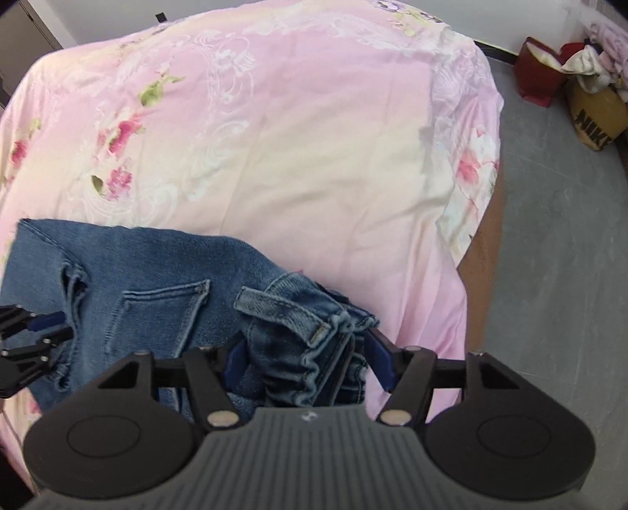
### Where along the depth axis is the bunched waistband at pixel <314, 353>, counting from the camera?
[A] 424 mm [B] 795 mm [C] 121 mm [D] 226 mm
[C] 121 mm

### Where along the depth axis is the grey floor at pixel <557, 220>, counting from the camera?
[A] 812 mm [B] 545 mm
[A] 812 mm

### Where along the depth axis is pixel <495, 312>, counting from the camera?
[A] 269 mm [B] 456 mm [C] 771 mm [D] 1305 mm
[C] 771 mm

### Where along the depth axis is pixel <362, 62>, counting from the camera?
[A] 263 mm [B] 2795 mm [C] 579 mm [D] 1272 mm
[A] 263 mm

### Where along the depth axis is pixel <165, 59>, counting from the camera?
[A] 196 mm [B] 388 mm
[B] 388 mm

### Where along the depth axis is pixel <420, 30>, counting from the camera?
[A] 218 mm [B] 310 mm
[B] 310 mm

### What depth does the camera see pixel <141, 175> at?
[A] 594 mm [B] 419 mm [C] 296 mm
[C] 296 mm

